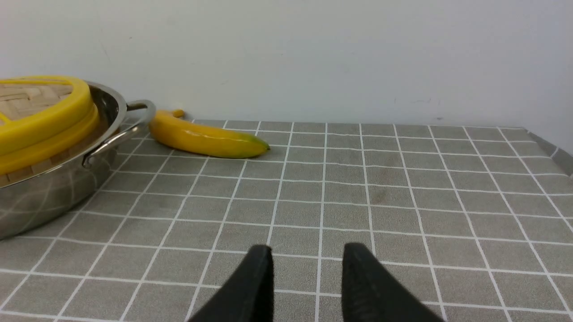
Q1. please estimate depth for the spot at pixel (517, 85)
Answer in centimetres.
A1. ~50.7 cm.

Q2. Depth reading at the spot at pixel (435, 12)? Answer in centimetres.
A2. ~46.4 cm.

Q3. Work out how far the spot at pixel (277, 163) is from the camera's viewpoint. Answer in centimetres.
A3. ~45.3 cm.

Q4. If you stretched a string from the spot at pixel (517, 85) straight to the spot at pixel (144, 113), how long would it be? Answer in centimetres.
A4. ~44.4 cm.

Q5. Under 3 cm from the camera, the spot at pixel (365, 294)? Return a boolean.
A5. False

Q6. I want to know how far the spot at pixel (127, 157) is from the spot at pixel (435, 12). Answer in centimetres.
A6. ~38.9 cm.

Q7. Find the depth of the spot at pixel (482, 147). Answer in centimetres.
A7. ~48.1 cm.

